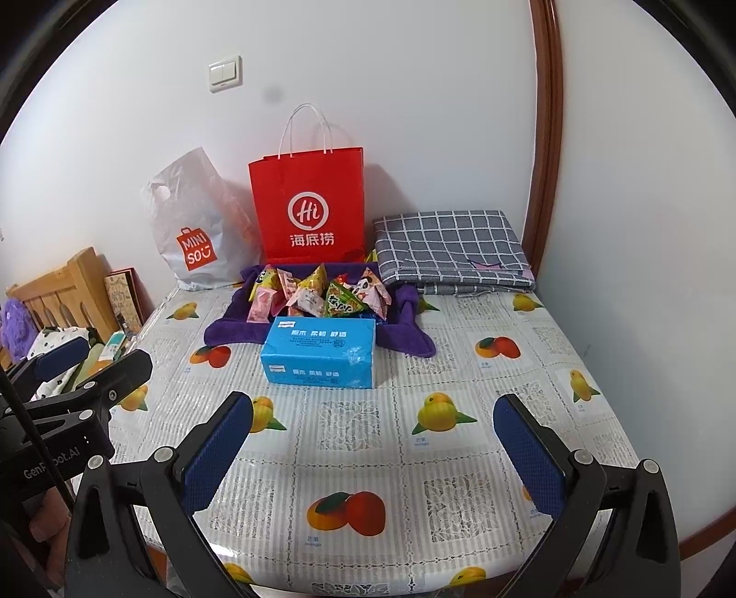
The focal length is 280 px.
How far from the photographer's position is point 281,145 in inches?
21.63

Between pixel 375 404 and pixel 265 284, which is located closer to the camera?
pixel 375 404

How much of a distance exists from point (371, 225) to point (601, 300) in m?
0.576

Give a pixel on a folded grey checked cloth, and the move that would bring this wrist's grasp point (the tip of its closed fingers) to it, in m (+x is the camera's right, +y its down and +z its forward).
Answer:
(451,249), offset (0.170, -0.178, 0.470)

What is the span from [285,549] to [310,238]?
53.8cm

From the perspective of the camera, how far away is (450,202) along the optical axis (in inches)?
25.85

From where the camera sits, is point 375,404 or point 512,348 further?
point 512,348

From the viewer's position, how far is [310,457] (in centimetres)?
29.1

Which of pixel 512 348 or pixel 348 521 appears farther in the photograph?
pixel 512 348

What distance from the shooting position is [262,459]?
0.933ft

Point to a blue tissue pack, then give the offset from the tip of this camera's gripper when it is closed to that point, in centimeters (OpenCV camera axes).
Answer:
(320, 352), offset (-6.9, 1.4, 22.6)

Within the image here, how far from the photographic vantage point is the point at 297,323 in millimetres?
398

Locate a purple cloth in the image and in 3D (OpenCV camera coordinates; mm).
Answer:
(230, 331), at (-243, 32, 437)

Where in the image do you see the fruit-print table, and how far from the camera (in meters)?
(368,437), 0.315 meters

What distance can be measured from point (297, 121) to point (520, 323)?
0.639 metres

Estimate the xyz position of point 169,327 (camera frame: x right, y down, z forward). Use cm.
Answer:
(-42.0, 3.0, 47.1)

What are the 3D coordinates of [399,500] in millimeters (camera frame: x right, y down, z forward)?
(26, 198, 252)

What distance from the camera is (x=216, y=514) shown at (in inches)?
8.64

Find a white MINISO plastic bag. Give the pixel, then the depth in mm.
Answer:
(198, 230), 491 mm

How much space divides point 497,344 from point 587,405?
0.611 ft

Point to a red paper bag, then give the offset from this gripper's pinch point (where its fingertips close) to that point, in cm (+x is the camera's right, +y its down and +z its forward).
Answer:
(308,207), offset (-13.0, -24.5, 39.3)

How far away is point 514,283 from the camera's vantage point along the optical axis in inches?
21.33

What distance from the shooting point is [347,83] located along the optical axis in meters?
0.474
